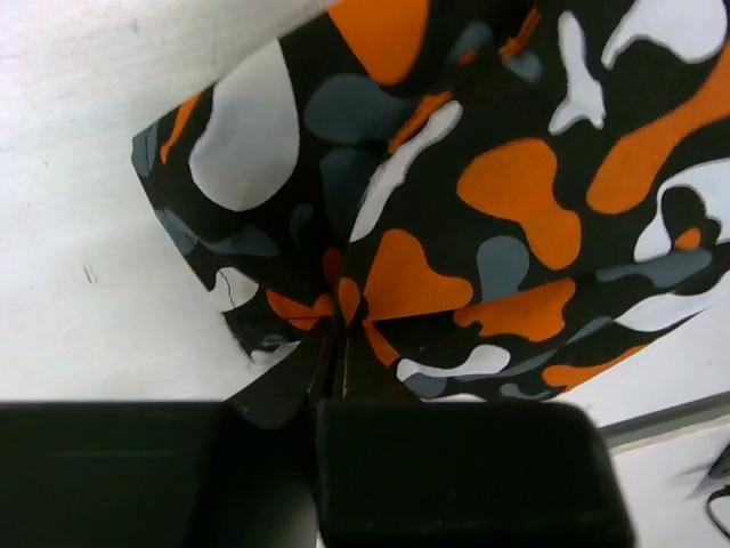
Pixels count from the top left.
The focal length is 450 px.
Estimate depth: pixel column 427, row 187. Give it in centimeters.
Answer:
The depth is 11.9 centimeters.
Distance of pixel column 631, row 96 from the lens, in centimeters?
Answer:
Looks like 11.3 centimeters.
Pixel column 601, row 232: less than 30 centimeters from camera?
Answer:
Yes
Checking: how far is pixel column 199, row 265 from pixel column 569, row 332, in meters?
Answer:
About 0.128 meters apart.
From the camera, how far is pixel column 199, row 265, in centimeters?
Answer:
Pixel column 199, row 265 sits about 13.7 centimeters away.
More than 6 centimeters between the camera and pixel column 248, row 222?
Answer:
Yes
